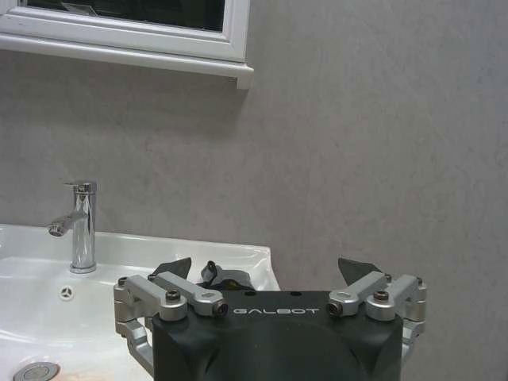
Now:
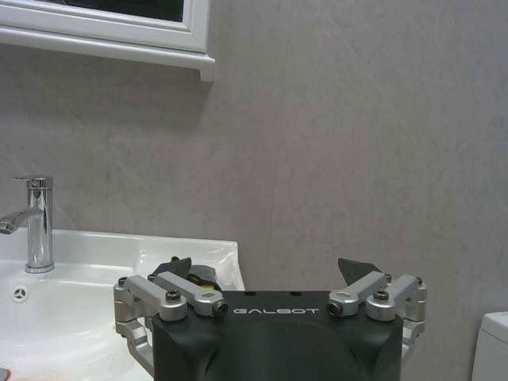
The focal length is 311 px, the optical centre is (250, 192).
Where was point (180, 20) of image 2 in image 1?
[220, 31]
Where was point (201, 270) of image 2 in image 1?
[237, 275]
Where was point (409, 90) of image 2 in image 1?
[446, 97]
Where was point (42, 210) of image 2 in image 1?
[86, 214]
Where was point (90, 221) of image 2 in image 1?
[129, 224]
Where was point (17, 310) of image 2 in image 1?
[63, 308]
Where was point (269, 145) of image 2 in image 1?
[302, 152]
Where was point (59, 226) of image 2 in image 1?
[100, 229]
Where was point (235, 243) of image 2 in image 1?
[268, 248]
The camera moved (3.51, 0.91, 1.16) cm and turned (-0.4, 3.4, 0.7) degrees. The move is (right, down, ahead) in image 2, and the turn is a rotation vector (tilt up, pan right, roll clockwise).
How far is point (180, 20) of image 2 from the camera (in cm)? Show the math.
Match in image 1: (220, 31)
Lens distortion: small
Corrected for the turn = (220, 31) rotated by (0.4, -3.4, -0.7) degrees = (199, 27)
Parallax in x = 199 - 180 = 19 px
Pixels from centre = 199 - 250 = -51 px
Depth = (focal length · move right - pixels from centre · move ahead) / parallax = (311 · 3.51 - (-51) · 1.16) / 19 = (1091.61 - (-59.16)) / 19 = 1150.77 / 19 = 60.6 cm
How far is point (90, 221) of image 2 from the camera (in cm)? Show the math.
Match in image 1: (129, 224)
Lens distortion: small
Corrected for the turn = (129, 224) rotated by (0.4, -3.4, -0.7) degrees = (108, 224)
Parallax in x = 108 - 90 = 18 px
Pixels from centre = 108 - 250 = -142 px
Depth = (focal length · move right - pixels from centre · move ahead) / parallax = (311 · 3.51 - (-142) · 1.16) / 18 = (1091.61 - (-164.72)) / 18 = 1256.33 / 18 = 69.8 cm
